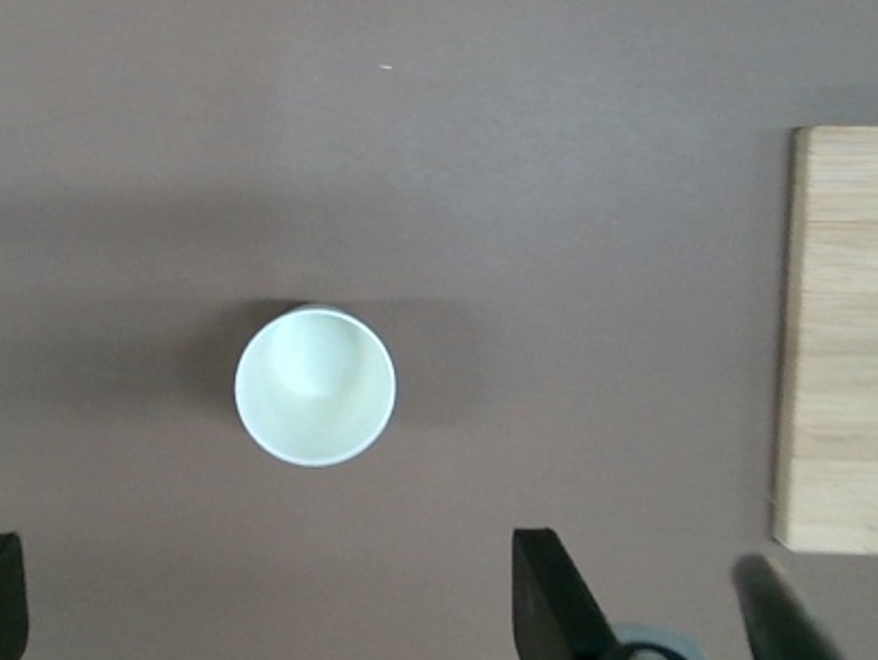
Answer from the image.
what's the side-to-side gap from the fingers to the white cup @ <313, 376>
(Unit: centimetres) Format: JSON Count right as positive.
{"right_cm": 0.9}
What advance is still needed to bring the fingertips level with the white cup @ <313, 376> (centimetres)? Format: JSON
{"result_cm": 30.9}
